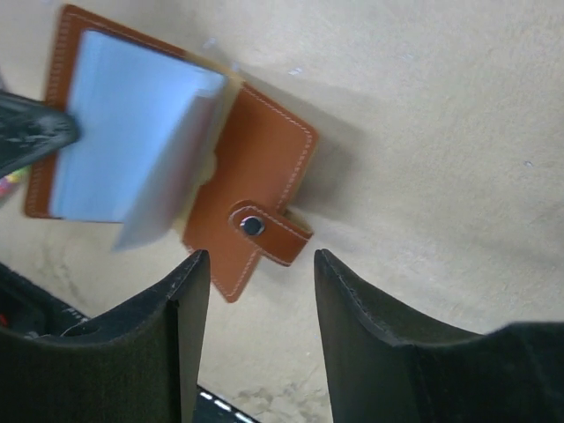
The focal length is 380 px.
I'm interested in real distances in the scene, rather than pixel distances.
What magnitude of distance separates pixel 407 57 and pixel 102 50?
0.14 meters

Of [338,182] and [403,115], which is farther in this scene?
[338,182]

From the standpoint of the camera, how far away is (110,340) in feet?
0.20

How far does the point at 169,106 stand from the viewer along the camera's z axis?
19.0cm

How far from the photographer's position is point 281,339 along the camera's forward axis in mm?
248

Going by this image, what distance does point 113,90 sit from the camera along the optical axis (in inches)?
6.90

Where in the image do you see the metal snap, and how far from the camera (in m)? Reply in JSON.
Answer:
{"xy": [252, 226], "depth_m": 0.176}

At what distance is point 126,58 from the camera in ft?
0.56

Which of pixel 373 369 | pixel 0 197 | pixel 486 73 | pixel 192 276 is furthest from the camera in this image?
pixel 0 197

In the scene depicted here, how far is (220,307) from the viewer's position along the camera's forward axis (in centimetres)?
26.2

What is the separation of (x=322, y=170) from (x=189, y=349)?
12.9 cm

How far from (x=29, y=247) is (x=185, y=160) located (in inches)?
8.88

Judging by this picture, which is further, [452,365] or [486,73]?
[486,73]

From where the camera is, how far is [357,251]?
8.34 inches

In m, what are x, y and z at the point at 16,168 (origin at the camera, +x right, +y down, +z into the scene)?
(-0.119, -0.019, 0.165)

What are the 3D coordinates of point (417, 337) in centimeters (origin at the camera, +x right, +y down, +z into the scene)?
(2.3, 2.2, 6.7)

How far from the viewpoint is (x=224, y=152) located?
0.21 meters

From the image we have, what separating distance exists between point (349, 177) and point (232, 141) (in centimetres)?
6.5
